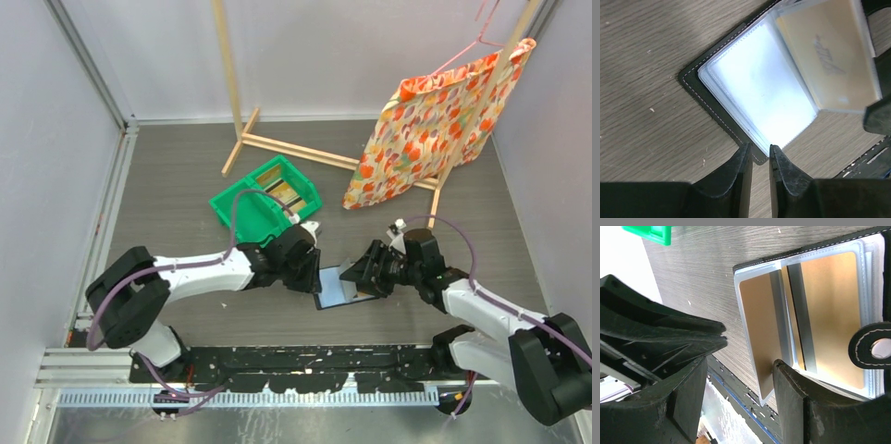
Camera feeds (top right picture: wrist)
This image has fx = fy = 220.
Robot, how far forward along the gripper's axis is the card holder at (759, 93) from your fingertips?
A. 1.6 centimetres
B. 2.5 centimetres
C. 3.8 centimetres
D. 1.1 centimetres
C
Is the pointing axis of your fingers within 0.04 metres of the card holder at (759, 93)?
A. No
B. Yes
B
